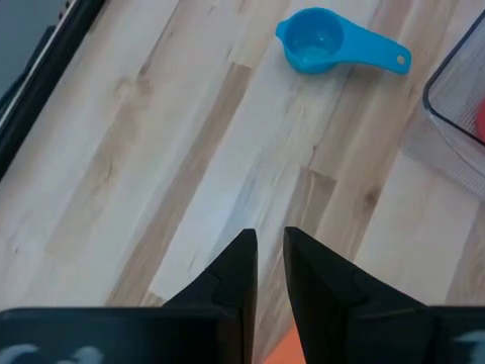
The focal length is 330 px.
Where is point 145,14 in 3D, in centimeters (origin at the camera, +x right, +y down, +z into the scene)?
(-12.3, -21.2, 41.2)

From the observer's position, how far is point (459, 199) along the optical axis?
32.1 centimetres

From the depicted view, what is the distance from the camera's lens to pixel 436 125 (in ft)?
0.807

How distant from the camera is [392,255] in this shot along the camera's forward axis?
31.7 cm

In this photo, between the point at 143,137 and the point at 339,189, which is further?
the point at 143,137

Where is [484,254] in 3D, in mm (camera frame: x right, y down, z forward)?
(228, 68, 307)

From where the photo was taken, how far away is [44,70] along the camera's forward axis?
0.393 meters

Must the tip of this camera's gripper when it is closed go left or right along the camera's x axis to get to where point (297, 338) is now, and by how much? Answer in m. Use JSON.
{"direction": "right", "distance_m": 0.041}

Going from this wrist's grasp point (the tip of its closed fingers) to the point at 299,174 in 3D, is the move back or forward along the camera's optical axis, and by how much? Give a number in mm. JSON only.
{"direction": "forward", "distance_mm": 235}

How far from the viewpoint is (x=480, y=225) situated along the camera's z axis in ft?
1.029

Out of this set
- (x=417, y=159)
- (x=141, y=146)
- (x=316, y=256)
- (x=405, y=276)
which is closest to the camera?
(x=316, y=256)

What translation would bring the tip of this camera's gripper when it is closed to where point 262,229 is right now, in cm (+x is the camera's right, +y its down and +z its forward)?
(1.1, 2.8, 22.8)

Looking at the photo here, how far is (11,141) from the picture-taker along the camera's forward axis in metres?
0.380

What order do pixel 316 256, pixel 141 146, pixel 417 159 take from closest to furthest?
pixel 316 256, pixel 417 159, pixel 141 146

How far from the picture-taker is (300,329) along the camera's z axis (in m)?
0.086

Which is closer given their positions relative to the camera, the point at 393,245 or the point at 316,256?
the point at 316,256

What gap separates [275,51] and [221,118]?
0.101 metres

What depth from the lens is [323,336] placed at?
7.0cm

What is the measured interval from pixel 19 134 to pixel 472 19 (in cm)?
53.4

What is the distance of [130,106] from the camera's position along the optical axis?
38.6 centimetres

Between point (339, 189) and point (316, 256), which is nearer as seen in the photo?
point (316, 256)

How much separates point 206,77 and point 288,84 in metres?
0.095

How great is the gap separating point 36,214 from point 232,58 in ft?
0.949

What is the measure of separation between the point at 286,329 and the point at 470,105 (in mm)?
296

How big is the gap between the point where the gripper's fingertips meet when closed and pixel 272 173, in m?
0.242

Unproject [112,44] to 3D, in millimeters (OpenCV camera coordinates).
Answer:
(-163, -173, 408)

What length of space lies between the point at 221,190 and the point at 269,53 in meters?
0.170
